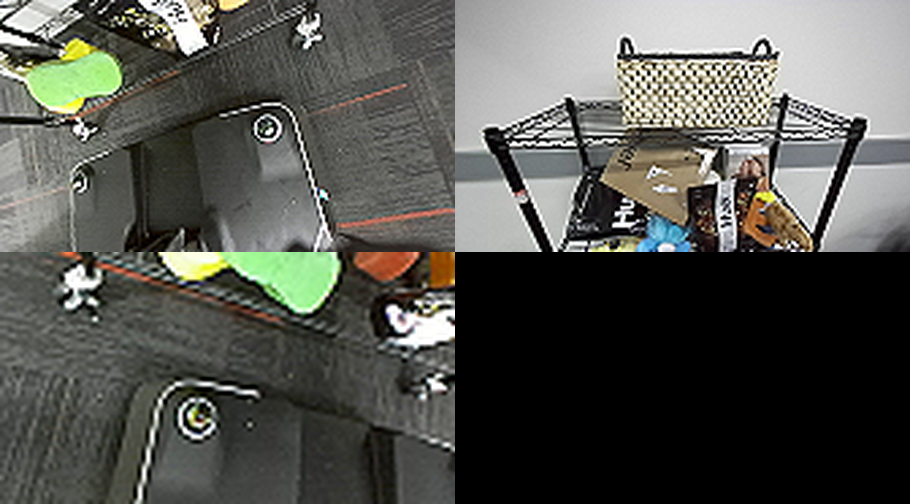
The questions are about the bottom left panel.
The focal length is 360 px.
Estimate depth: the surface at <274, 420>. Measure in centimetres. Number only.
54.4

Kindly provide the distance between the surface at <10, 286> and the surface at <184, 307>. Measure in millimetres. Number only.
326

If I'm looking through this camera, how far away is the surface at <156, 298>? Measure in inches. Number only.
30.4

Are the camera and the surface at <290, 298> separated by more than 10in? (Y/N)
Y

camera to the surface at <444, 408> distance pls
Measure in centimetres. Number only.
98.5

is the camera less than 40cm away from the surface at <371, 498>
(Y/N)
N

